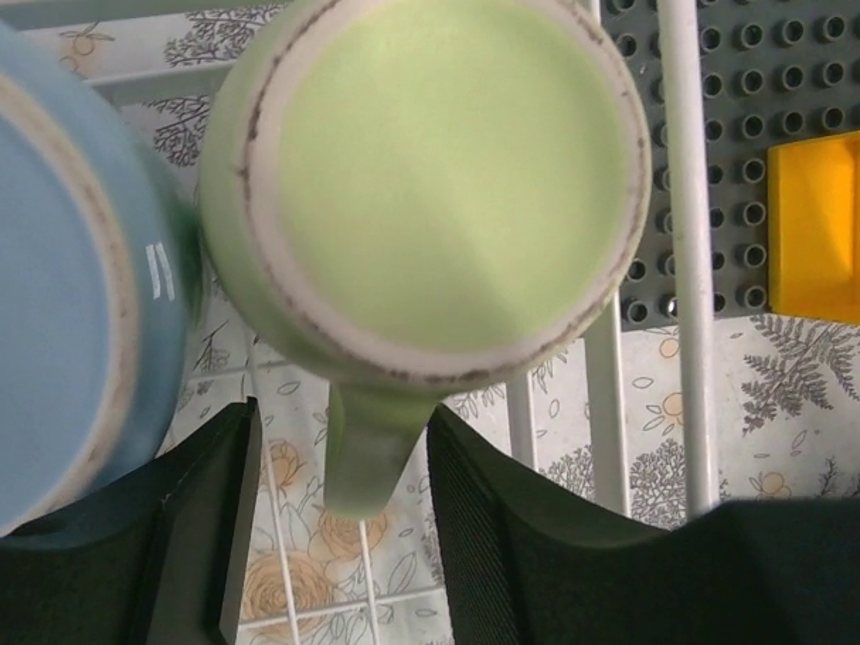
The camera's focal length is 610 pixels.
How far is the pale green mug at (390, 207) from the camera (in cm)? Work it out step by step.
Real size ~ 6.3 cm
Edges: (253, 329), (599, 24)
Size in pixels = sqrt((599 - 253)**2 + (329 - 24)**2) = 461 px
Distance from the camera = focal length * real size / size in pixels = 610 * 6.3 / 461 = 8.3 cm
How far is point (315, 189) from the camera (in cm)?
7.7
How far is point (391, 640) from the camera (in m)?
0.25
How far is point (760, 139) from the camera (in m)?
0.23
